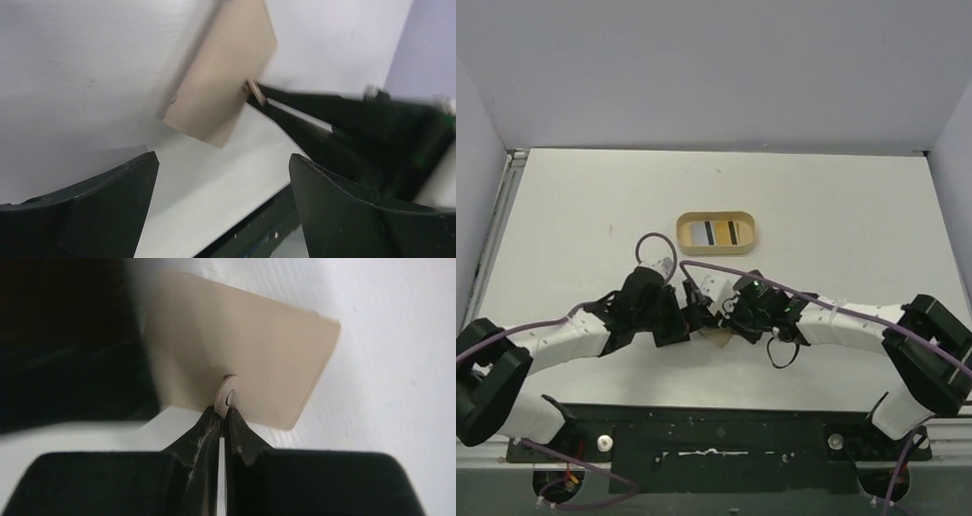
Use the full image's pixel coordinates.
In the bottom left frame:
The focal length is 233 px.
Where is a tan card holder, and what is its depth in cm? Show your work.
Location: (242, 349)
Edges: (143, 330), (316, 384)
Size in the image = sqrt((316 - 143)**2 + (384 - 330)**2) = 181 px
True size ~ 11.6 cm
Depth = focal length * true size / size in the image = 233 * 11.6 / 181 = 14.9 cm
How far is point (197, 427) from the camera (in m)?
0.105
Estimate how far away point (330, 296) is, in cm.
15.1
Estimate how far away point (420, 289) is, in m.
0.156
